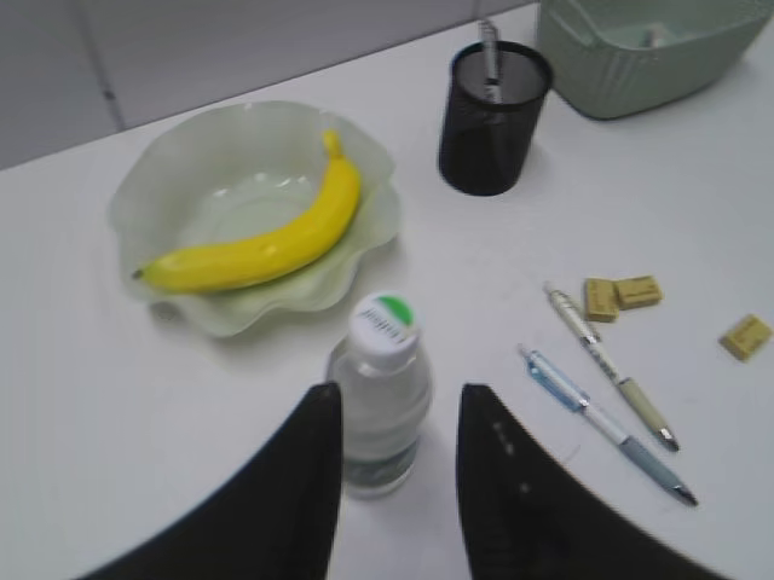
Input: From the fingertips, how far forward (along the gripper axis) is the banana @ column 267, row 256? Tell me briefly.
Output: Still 309 millimetres.
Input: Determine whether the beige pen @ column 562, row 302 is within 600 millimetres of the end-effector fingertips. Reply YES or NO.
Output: YES
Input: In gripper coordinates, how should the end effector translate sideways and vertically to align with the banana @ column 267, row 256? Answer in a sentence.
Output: Move the gripper 92 millimetres left and 72 millimetres down.
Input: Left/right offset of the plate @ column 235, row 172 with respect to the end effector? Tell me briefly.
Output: Maybe 136 millimetres left.
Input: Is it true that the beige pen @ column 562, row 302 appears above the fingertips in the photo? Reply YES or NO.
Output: YES.
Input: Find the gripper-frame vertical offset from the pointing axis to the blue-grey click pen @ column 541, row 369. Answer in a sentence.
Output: Go 141 millimetres down.
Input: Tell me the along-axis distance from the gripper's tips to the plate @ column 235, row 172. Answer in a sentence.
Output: It's 408 millimetres.
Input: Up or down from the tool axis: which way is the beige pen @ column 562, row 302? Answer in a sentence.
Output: You'd move down.
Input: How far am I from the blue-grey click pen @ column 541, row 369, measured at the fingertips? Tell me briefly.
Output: 319 millimetres away.
